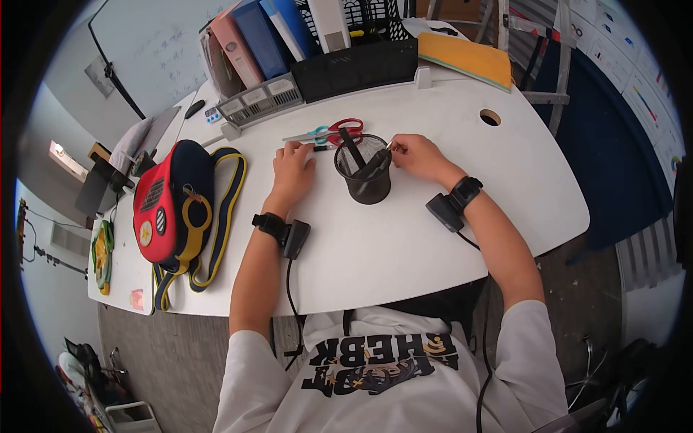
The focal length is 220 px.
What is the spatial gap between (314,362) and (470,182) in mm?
381

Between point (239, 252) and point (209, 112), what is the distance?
483 millimetres

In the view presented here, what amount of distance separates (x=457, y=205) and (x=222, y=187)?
1.681 feet

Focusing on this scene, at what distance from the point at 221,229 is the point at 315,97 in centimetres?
40.1

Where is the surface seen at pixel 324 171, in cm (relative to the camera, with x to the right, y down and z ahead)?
(-6.0, -8.3, 44.3)

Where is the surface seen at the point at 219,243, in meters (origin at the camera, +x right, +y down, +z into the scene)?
(-0.296, 0.067, 0.417)

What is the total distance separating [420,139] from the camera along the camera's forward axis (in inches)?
14.14

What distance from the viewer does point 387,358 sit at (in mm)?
302

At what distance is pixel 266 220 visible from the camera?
0.346 meters

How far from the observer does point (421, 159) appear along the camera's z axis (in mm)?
355

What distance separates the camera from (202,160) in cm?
45.3

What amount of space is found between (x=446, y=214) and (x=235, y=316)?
1.260 feet

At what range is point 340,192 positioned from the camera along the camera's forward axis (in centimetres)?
42.1

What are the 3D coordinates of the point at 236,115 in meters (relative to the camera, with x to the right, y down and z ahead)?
(-0.325, -0.268, 0.507)

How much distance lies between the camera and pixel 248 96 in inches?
18.20

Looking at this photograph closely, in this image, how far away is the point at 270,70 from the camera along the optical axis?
42.7 cm

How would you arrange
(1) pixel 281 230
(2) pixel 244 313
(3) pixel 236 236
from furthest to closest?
(3) pixel 236 236 → (1) pixel 281 230 → (2) pixel 244 313

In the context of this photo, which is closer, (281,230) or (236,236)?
(281,230)

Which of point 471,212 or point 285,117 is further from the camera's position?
point 285,117

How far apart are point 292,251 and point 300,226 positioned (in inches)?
1.77

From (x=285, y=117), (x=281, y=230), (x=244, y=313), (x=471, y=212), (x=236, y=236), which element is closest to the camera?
(x=244, y=313)

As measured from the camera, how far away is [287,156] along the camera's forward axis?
40.5 centimetres
